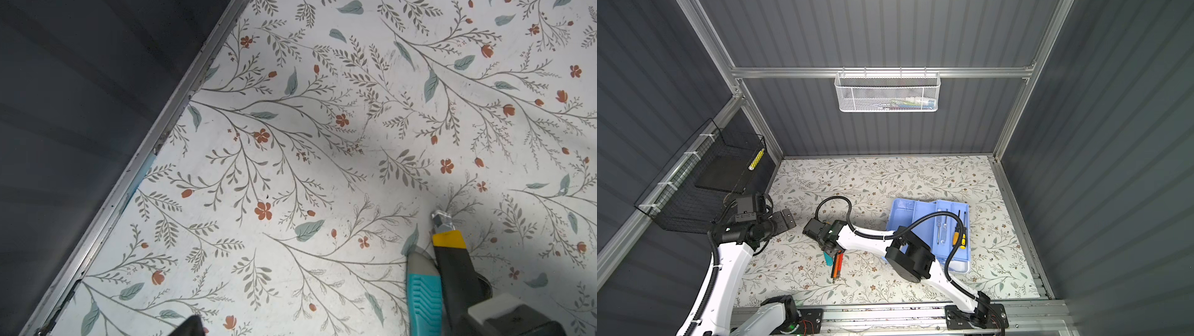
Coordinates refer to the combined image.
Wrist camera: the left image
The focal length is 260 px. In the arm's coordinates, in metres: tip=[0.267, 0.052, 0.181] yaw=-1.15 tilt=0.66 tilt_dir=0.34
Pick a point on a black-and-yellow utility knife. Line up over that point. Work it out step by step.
Black-and-yellow utility knife: pixel (451, 267)
Going straight down, the gripper lands at: (314, 272)
Offset right in the image ≈ 0.134 m
Offset up in the image ≈ 0.005 m
Image right, in the arm's axes = (cos(yaw), sin(yaw)) = (cos(-1.15), sin(-1.15)) = (0.408, -0.913)
Image up, in the arm's axes = (-sin(yaw), cos(yaw)) = (0.913, 0.408)
Move = offset right · image right + offset up · image up = 0.134 · (0.408, -0.913) + 0.005 · (0.913, 0.408) = (0.059, -0.120) m
Target = tip + move = (0.267, 0.052) + (0.059, -0.120) = (0.326, -0.068) m
Distance to move = √(0.059² + (-0.120)²) = 0.134 m
Lined up before the move (within 0.02 m)? 0.134 ≥ 0.02, so no
